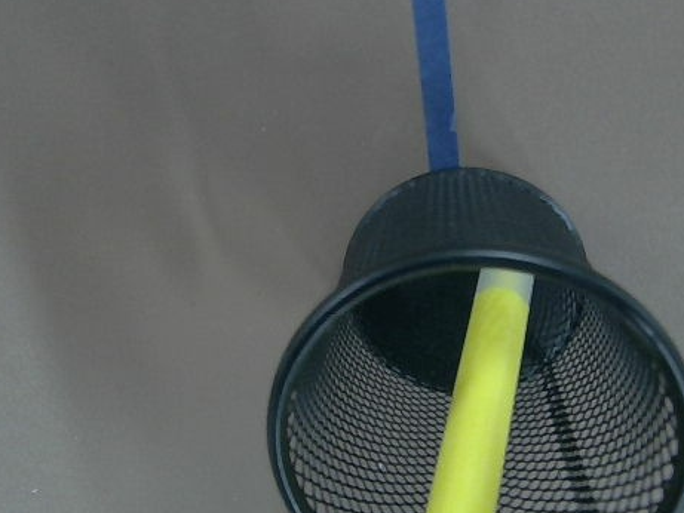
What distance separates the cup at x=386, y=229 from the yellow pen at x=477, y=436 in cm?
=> 6.4 centimetres
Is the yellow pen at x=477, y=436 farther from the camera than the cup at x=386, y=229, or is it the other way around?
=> the cup
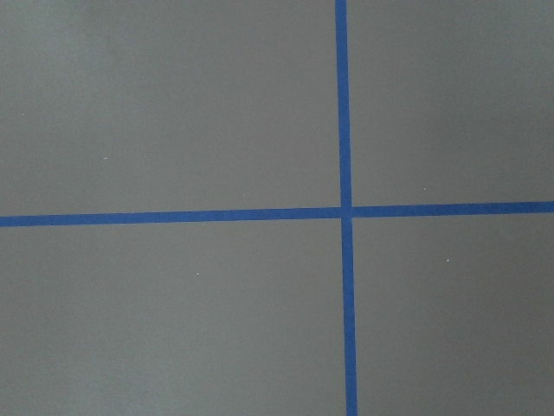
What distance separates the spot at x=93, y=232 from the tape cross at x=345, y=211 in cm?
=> 24.7 centimetres
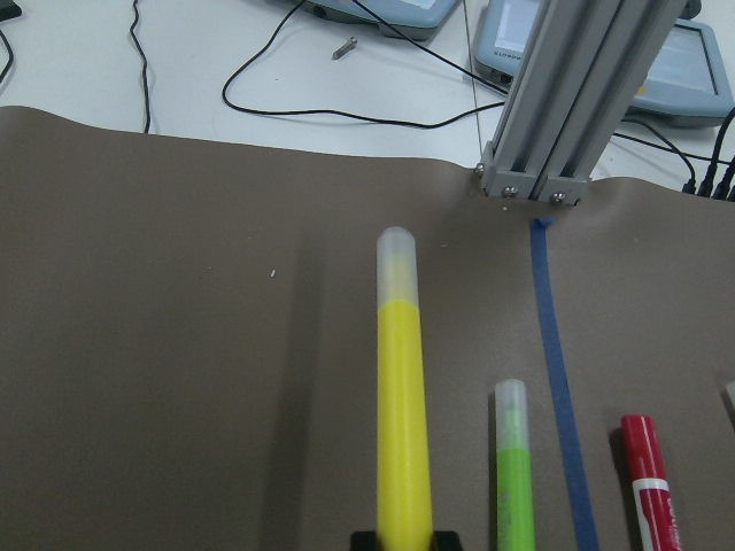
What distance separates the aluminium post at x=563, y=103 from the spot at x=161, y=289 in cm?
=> 24.9 centimetres
